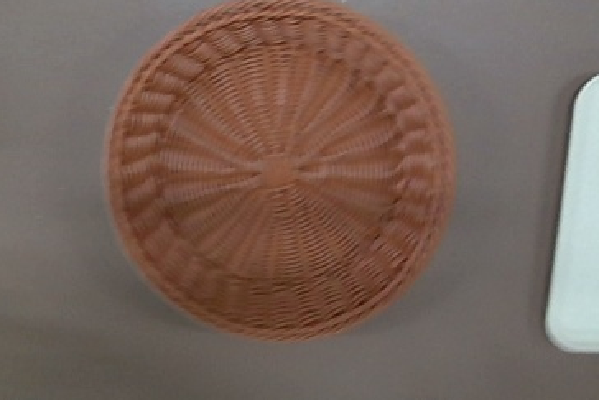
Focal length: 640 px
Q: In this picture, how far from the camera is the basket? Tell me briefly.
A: 57.5cm.
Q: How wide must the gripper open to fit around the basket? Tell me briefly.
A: Roughly 28.8cm.
